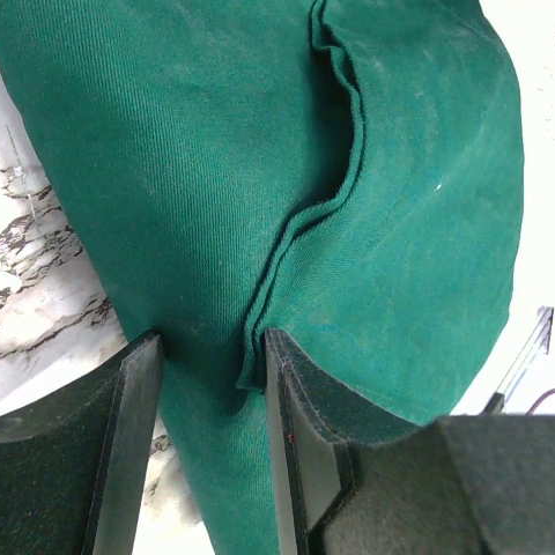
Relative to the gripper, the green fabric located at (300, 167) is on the right.
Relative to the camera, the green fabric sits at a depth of fourteen centimetres.
